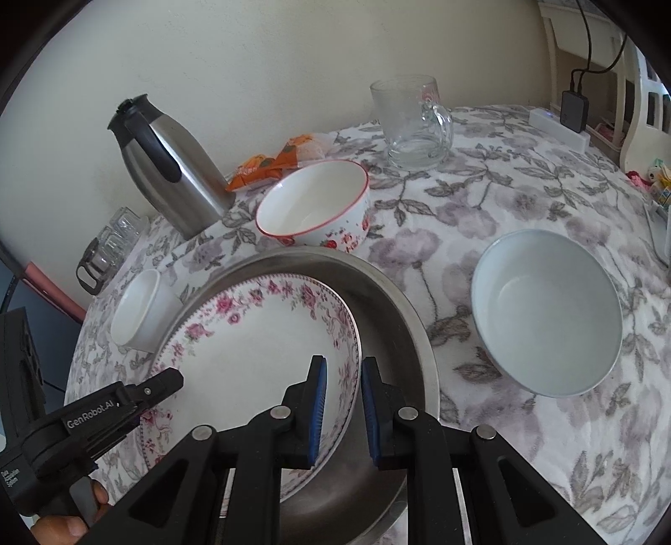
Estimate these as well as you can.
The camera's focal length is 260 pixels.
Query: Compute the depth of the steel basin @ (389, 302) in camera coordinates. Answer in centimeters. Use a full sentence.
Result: Relative to the camera, the steel basin @ (389, 302) sits at a depth of 15 cm.
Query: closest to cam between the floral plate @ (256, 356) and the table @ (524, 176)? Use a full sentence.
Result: Weighing the floral plate @ (256, 356) against the table @ (524, 176) for camera distance, the nearer is the floral plate.
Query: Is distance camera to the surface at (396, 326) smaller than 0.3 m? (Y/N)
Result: Y
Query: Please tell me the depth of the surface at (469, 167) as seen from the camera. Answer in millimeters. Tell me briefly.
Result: The depth of the surface at (469, 167) is 264 mm.
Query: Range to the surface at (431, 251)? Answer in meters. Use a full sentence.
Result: The range from the camera to the surface at (431, 251) is 0.22 m.
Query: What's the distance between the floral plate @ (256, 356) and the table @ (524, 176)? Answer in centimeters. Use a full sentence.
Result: The segment joining the floral plate @ (256, 356) and the table @ (524, 176) has a length of 35 cm.
